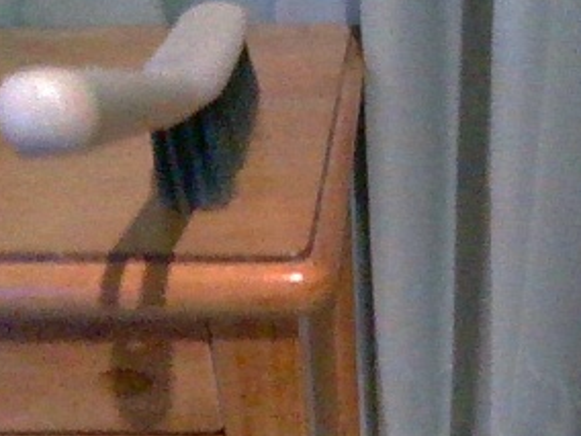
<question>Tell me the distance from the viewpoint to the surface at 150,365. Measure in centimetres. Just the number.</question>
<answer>36.4</answer>
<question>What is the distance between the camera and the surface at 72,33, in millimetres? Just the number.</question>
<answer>692</answer>
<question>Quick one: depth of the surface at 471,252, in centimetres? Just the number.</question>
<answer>73.2</answer>
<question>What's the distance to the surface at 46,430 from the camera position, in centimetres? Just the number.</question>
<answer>38.6</answer>
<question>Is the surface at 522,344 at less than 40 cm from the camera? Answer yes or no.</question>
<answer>No</answer>
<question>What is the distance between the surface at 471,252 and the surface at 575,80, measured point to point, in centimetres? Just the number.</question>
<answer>17.6</answer>
